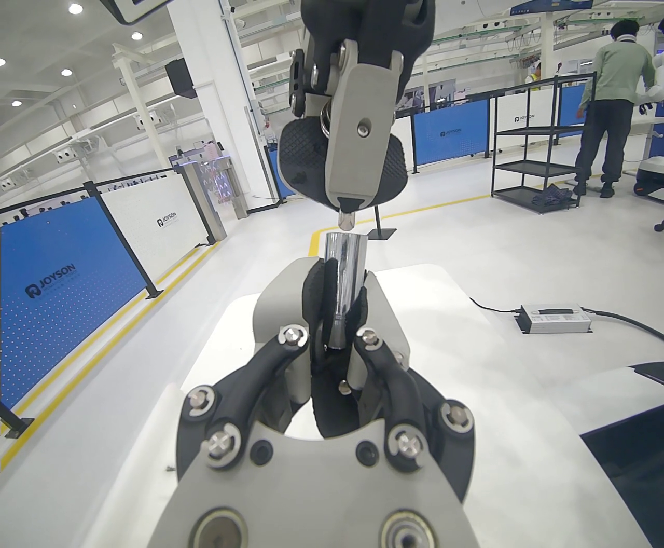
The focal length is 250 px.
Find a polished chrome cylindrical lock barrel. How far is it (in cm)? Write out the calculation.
Position in the image: (345, 259)
Edges: (337, 350), (346, 232)
Apparent size = sqrt((346 - 337)^2 + (350 - 232)^2) = 118 px
Physical size: about 5.2 cm
Depth = focal length * physical size / apparent size = 250 * 5.2 / 118 = 11.0 cm
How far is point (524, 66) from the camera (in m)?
4.84
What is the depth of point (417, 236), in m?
2.38
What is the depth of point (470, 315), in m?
0.47
